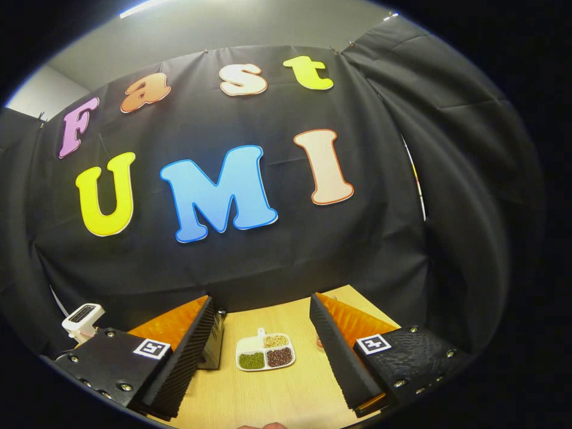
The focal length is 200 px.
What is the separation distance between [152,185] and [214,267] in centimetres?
37.9

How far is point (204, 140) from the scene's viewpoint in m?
0.549

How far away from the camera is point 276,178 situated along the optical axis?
62.2 cm

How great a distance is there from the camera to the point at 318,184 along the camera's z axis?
658 mm

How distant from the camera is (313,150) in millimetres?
645

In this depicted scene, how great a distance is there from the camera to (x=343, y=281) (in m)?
0.716

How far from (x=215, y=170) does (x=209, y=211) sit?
0.153m

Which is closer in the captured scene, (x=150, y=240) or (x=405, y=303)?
(x=150, y=240)

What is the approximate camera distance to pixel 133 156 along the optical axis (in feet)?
1.570

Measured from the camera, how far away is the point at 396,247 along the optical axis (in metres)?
0.724

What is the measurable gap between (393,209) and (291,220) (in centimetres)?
43.8

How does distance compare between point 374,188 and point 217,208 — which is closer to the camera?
point 217,208

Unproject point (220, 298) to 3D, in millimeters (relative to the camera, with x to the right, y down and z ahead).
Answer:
(-225, 346, 605)

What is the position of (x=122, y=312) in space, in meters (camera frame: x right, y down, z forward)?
(-0.625, 0.445, 0.450)

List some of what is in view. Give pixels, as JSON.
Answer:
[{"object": "bottle", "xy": [318, 341]}, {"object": "dark box", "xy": [213, 341]}]

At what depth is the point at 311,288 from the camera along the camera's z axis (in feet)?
2.252

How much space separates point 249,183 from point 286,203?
0.141 m

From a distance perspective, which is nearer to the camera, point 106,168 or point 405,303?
point 106,168
